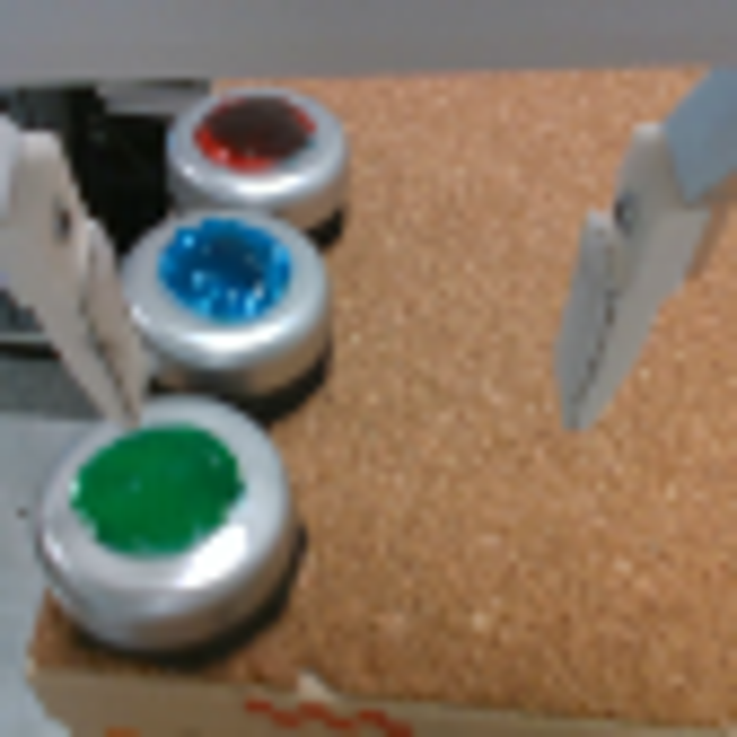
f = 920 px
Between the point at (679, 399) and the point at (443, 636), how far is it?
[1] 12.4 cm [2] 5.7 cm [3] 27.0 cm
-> [1]
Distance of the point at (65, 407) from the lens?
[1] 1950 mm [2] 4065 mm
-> [1]
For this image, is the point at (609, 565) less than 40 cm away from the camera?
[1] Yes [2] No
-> [1]
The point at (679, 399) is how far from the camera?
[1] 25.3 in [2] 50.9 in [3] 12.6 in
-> [3]
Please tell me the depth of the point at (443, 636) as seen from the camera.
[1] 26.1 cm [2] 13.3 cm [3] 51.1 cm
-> [1]
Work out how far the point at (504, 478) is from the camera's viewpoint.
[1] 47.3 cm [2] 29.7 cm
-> [2]
